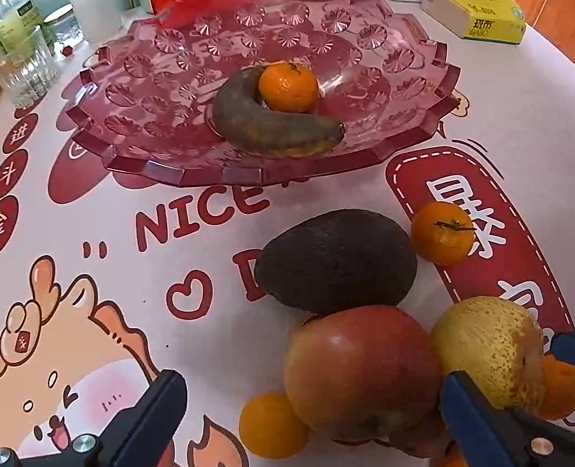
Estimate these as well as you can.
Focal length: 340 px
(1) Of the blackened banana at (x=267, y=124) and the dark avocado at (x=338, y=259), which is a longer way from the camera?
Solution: The more distant is the blackened banana.
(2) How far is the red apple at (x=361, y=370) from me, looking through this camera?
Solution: That's 11 cm.
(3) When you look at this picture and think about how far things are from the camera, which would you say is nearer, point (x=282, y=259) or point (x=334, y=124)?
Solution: I'd say point (x=282, y=259).
